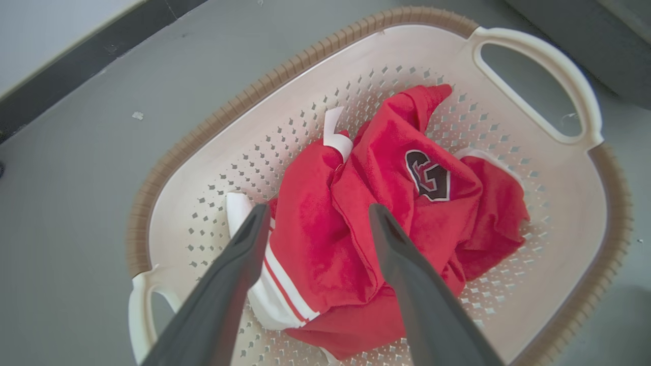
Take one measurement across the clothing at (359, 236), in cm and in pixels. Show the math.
Real span ≈ 24.6 cm
Opposite edges: (256, 314), (475, 150)
Apparent span = √((475 - 256)² + (314 - 150)²) = 274 px
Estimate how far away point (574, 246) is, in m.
0.16
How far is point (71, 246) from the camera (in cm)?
30.5
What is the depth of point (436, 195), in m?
0.24
